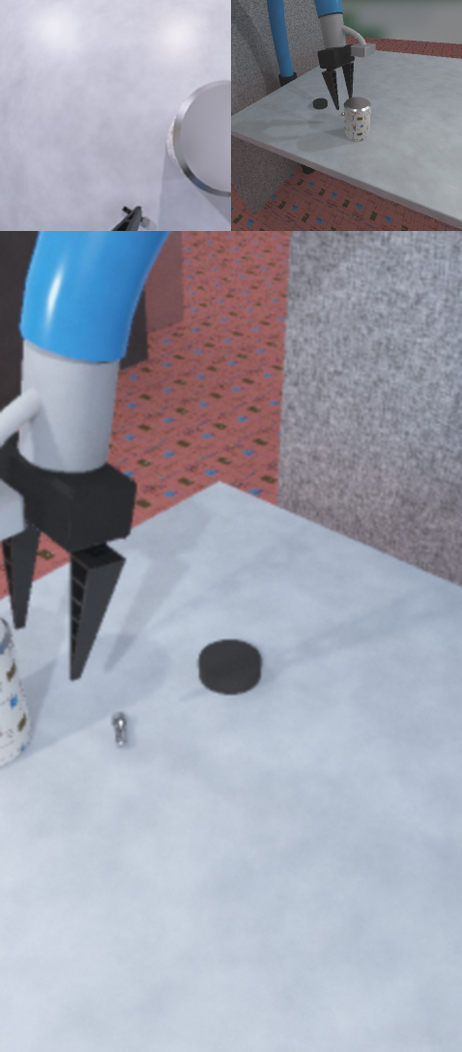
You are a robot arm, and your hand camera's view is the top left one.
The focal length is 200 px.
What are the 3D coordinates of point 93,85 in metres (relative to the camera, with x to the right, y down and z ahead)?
(-0.027, -0.037, 0.246)

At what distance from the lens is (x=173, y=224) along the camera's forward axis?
0.20m

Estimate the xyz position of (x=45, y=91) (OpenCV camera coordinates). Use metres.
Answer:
(-0.093, -0.032, 0.260)

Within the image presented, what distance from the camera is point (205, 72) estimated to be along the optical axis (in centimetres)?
21.9

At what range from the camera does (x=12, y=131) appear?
0.865 feet

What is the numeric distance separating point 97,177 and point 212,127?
0.16 m

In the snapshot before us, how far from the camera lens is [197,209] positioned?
0.641 ft

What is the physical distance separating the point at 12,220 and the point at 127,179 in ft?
0.62

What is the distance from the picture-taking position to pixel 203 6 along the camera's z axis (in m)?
0.24

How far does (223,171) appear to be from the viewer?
100 mm

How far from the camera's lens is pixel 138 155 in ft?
0.72

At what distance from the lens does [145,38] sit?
242 millimetres

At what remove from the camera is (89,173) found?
22.9 cm

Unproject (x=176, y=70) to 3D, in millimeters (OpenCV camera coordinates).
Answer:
(69, -54, 227)
